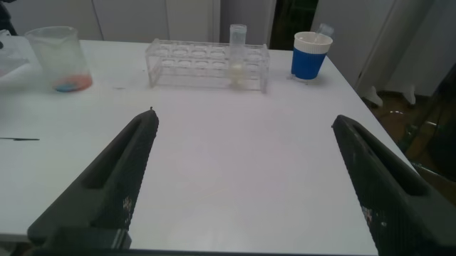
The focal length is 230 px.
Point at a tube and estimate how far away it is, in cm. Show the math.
Pixel: (237, 57)
Edges: (236, 89), (237, 24)
Apparent size = √((237 - 236)² + (89 - 24)²) = 65 px
True size ≈ 12.3 cm
Distance from the camera = focal length × true size / apparent size = 230 × 12.3 / 65 = 43.5 cm
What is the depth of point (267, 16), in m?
1.115
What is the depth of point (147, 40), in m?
1.362
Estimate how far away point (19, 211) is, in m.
0.258
